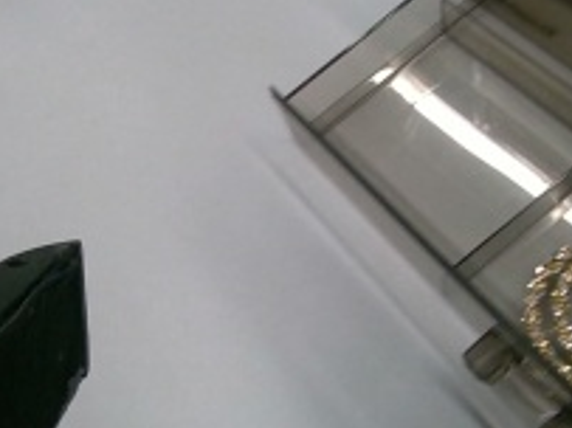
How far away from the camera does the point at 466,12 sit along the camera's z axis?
0.224 m

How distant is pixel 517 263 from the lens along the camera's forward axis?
18.2cm

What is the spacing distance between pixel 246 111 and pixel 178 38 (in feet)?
0.171

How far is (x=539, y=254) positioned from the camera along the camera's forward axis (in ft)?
0.594

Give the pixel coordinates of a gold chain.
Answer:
(553, 297)

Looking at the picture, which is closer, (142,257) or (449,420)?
(449,420)

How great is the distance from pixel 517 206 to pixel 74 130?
170 millimetres

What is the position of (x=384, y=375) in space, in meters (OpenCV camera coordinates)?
(0.028, 0.047, 0.176)

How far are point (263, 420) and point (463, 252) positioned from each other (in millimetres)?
78

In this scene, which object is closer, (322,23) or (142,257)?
(142,257)

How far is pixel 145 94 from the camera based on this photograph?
0.809ft

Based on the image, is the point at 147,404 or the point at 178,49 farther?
the point at 178,49

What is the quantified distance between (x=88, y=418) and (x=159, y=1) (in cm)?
17.5

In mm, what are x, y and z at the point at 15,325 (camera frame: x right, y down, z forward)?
(-32, 13, 71)

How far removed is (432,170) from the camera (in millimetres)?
201

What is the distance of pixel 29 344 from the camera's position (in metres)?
0.074

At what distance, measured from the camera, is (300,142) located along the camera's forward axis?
0.716 feet

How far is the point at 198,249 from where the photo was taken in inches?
8.24
